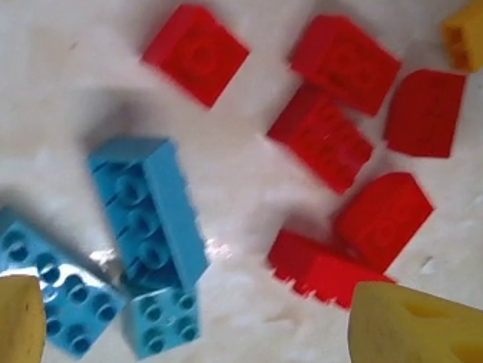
Could you tell me how far to the left or right the largest blue brick located at (138, 175) is from the fingers?
[A] left 2.4 cm
[B] right 2.4 cm
A
How far in front of the end effector tip, along its axis, is the largest blue brick located at (138, 175)?
[A] 33.0 cm
[B] 12.0 cm
[C] 19.9 cm
[D] 54.9 cm
B
